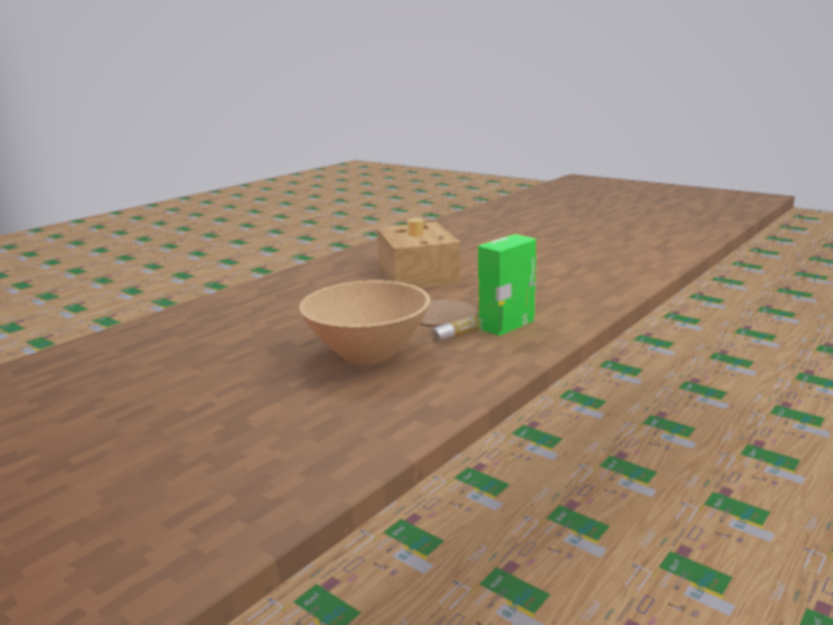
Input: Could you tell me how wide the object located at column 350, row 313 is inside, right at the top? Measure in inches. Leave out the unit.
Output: 6.2
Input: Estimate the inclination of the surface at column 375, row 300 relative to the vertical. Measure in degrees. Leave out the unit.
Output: 31
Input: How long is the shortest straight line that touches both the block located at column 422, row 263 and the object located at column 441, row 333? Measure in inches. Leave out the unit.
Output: 7.5
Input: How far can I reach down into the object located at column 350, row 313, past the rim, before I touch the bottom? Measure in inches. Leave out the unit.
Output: 2.6
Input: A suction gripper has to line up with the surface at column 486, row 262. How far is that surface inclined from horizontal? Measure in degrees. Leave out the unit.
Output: 90
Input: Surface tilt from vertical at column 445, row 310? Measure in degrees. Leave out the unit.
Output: 90
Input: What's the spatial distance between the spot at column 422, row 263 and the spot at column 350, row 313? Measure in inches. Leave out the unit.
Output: 9.0
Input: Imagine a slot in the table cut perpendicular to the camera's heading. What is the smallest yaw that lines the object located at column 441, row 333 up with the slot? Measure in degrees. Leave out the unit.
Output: 36
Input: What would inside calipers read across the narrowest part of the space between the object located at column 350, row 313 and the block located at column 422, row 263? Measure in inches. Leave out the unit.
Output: 6.6
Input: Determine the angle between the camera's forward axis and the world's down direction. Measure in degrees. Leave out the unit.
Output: 69
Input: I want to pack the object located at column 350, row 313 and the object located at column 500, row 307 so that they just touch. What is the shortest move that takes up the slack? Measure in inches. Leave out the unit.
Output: 3.3
